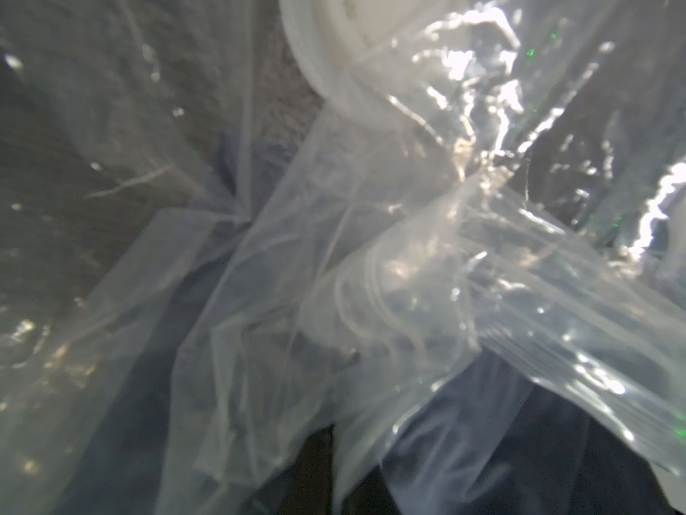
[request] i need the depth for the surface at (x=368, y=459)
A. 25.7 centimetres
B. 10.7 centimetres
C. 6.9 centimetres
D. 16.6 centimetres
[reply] C. 6.9 centimetres
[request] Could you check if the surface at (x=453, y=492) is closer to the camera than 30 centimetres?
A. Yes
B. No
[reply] A. Yes
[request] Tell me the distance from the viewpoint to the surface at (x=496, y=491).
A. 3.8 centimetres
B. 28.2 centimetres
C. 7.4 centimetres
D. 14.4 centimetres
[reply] D. 14.4 centimetres
